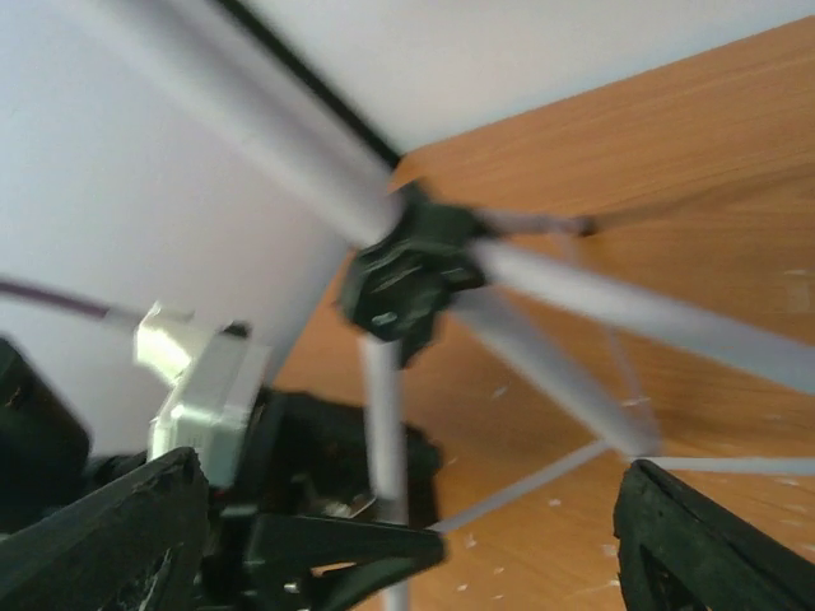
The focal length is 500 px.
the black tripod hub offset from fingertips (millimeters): 2 left, 6 up and 79 forward
